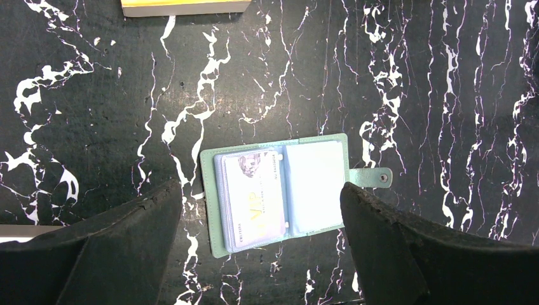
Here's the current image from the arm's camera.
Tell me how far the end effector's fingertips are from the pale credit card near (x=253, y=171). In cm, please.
11.1
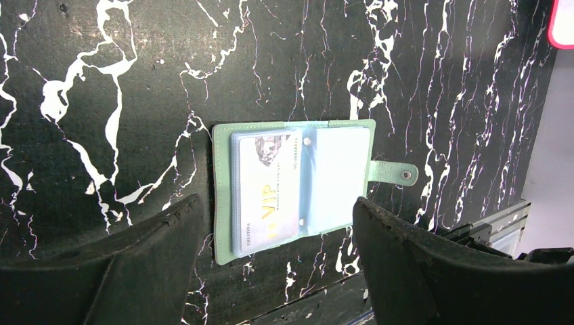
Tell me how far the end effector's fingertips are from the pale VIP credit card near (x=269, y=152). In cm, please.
6.9
